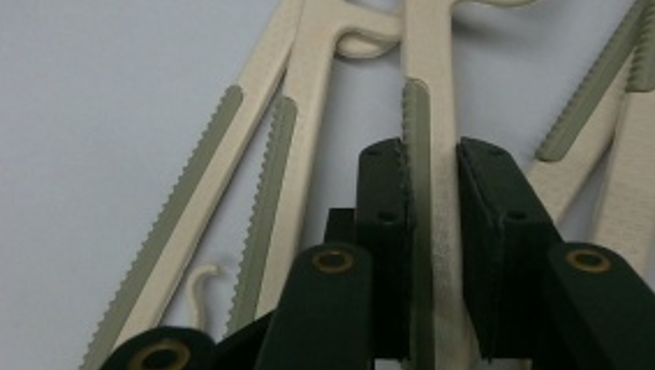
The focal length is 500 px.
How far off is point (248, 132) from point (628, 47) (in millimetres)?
94

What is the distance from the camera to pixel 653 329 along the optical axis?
5.2 cm

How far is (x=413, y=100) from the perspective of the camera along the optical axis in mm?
94

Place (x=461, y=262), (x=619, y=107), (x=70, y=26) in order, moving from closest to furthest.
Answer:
1. (x=461, y=262)
2. (x=619, y=107)
3. (x=70, y=26)

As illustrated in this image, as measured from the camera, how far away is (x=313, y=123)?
120 mm

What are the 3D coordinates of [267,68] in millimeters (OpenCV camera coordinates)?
(-15, -30, 132)

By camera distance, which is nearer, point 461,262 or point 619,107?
point 461,262

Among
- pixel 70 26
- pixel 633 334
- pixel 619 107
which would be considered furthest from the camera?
pixel 70 26

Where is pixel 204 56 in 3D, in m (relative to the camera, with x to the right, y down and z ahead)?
(-0.033, -0.035, 0.140)

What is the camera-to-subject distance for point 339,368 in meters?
0.052

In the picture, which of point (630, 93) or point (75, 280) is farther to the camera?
point (75, 280)

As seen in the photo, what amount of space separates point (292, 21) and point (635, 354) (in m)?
0.112

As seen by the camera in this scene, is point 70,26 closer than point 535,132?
No

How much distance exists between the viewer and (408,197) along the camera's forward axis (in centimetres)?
8.2

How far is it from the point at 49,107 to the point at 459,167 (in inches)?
4.71

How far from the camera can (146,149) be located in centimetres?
13.8

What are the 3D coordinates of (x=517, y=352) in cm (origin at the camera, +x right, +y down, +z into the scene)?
(2.8, 2.5, 7.3)

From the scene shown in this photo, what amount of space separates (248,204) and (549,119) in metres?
0.074

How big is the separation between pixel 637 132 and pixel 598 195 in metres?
0.016

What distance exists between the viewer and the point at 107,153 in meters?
0.141

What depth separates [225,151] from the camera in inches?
5.05

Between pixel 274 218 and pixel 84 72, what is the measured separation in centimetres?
7.7

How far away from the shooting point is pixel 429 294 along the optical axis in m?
0.083
